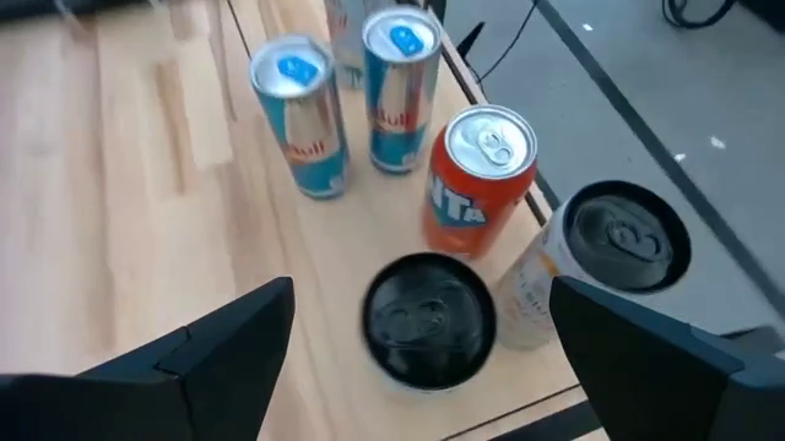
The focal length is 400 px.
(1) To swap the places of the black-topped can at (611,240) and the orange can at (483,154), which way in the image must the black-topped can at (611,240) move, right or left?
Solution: left
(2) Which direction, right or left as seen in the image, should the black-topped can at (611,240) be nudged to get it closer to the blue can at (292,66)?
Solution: left
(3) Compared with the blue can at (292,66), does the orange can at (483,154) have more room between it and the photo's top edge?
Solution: yes
